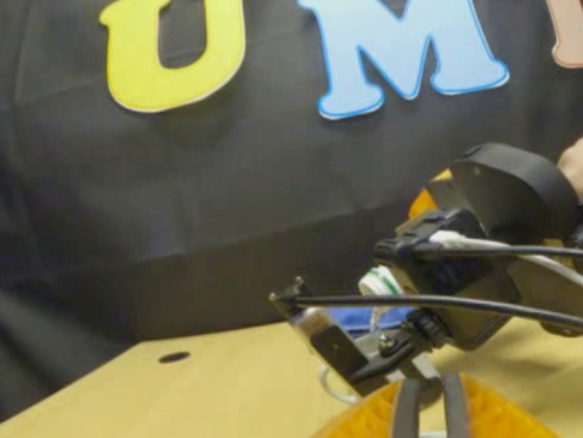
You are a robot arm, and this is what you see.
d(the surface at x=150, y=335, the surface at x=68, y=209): 13.3 inches.
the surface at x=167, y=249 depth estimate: 33.8 inches.
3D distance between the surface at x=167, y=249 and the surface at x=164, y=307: 5.5 inches.
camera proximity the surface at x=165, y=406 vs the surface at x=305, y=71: The surface at x=165, y=406.
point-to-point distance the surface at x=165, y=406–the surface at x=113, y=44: 31.2 inches.
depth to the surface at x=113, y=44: 34.2 inches.
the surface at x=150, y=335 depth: 36.2 inches.
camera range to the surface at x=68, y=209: 34.7 inches.
